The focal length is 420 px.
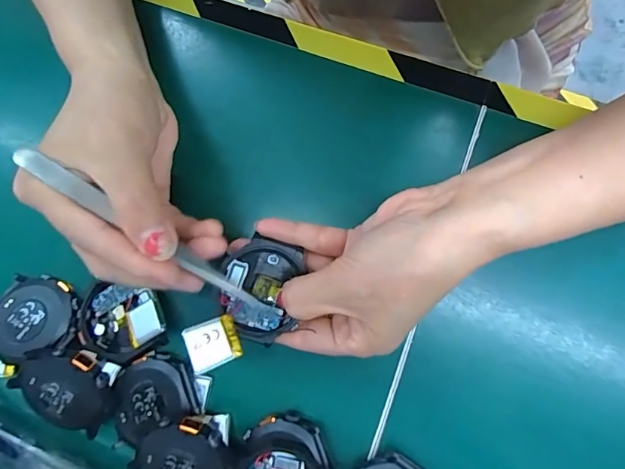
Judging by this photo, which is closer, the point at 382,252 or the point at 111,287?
the point at 382,252

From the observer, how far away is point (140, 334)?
0.26 m

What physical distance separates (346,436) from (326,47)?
24.2 centimetres

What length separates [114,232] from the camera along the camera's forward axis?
199 mm

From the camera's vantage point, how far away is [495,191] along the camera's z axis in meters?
0.18

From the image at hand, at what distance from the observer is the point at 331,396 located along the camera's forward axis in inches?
10.28

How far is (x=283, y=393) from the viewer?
0.878 ft

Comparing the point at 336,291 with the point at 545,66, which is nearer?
the point at 336,291

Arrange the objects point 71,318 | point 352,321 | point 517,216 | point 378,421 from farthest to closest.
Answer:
1. point 71,318
2. point 378,421
3. point 352,321
4. point 517,216

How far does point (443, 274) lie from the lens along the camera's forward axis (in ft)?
0.61

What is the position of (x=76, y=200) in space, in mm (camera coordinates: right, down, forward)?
(-104, -17, 199)

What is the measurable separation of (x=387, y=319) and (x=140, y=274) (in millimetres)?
113

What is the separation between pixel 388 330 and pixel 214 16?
0.24 m

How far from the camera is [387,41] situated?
374 mm

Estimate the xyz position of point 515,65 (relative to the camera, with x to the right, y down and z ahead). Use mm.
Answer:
(197, -163, 375)

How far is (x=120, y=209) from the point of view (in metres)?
0.19

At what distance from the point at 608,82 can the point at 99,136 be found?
1.19 m

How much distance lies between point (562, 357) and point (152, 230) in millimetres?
224

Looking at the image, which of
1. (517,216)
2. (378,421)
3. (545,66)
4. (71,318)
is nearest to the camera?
(517,216)

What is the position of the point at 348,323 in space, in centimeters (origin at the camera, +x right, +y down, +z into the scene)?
(1.9, 4.3, 21.5)

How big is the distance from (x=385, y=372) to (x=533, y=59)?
1.070 feet

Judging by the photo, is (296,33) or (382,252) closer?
(382,252)

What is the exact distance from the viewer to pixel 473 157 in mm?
250
